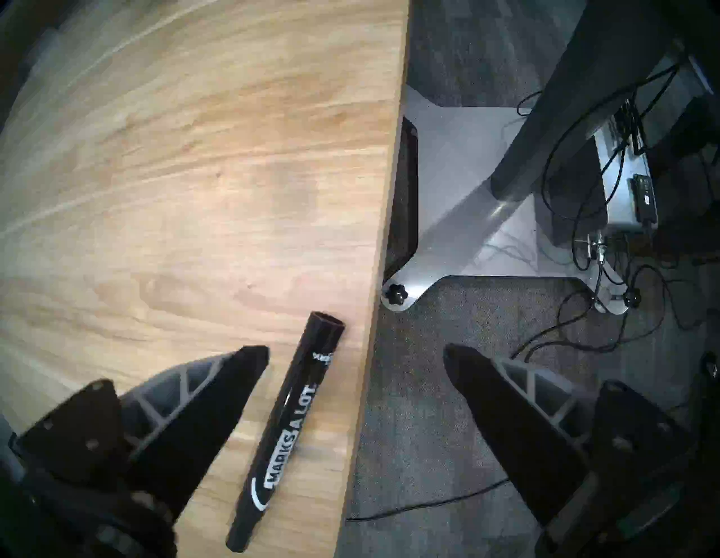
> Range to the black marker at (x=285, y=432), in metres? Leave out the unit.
0.131
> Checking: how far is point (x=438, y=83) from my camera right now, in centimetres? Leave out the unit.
91.3
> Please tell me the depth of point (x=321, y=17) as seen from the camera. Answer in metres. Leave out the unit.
0.170
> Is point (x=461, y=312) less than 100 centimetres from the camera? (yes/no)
yes
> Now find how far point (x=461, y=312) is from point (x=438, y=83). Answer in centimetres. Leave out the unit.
81.7
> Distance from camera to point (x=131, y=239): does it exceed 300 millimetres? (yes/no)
no
